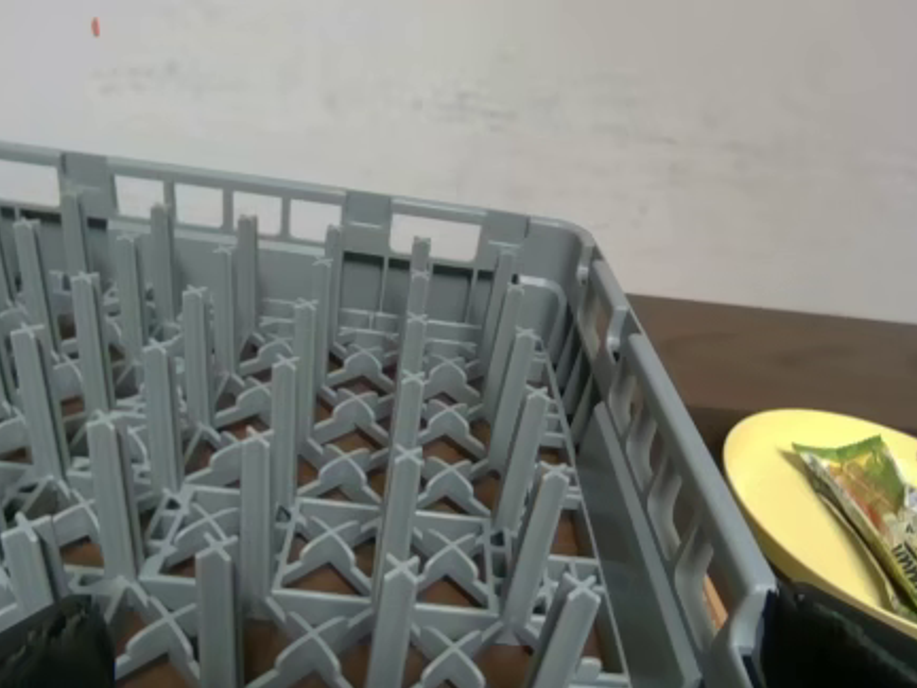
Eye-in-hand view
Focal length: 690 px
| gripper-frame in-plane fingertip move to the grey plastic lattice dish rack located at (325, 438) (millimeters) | 56 left, then 122 down |
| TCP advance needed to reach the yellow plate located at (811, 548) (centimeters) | 21.3 |
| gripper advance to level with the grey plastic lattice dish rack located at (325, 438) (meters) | 0.257 |
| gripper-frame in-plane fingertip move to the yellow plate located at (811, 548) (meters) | 0.200 right, then 0.162 down |
